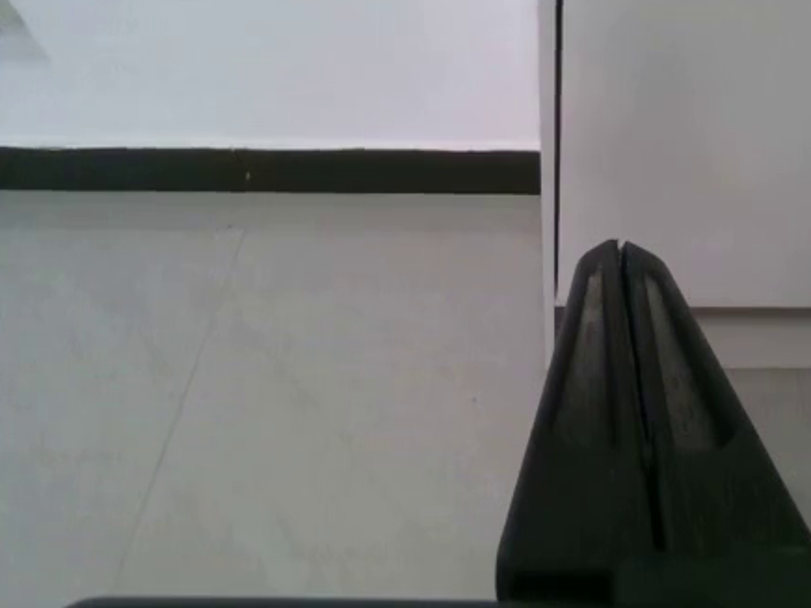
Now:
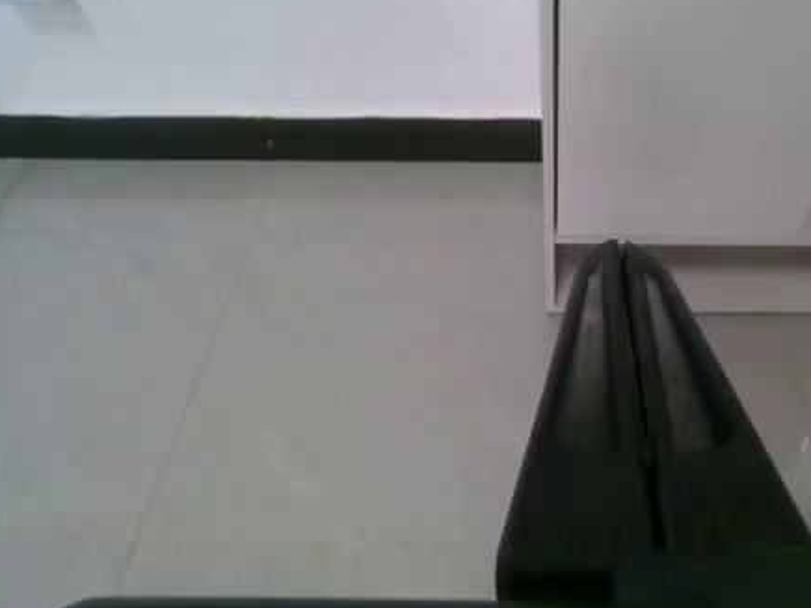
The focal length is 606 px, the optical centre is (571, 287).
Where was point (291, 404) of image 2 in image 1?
[267, 475]
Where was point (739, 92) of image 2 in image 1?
[766, 156]
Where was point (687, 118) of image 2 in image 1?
[706, 182]
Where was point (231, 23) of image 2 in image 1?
[201, 51]
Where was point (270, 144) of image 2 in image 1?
[248, 176]
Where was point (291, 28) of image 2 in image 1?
[266, 57]
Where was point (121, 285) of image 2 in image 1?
[85, 336]
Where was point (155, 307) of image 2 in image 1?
[121, 361]
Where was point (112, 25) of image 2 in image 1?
[69, 53]
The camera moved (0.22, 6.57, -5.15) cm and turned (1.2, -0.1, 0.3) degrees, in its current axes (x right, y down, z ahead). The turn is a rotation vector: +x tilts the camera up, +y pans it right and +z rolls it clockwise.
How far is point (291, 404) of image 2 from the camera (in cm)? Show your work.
In image 1: (267, 475)
Lens distortion: small
Corrected for the turn = (267, 475) rotated by (-1.2, 0.1, -0.3) degrees = (267, 490)
Disparity in y = 490 − 404 = 86 px
Pixels from centre = 490 − 287 = 203 px
Depth = (focal length × move down − pixels from centre × move ahead) / disparity = (606 × 6.57 − 203 × (-5.15)) / 86 = (3981.42 − (-1045.45)) / 86 = 5026.87 / 86 = 58.5 cm
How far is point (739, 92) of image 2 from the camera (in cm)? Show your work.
In image 1: (766, 156)
Lens distortion: small
Corrected for the turn = (766, 156) rotated by (-1.2, 0.1, -0.3) degrees = (766, 168)
Disparity in y = 168 − 92 = 76 px
Pixels from centre = 168 − 287 = -119 px
Depth = (focal length × move down − pixels from centre × move ahead) / disparity = (606 × 6.57 − (-119) × (-5.15)) / 76 = (3981.42 − 612.85) / 76 = 3368.57 / 76 = 44.3 cm
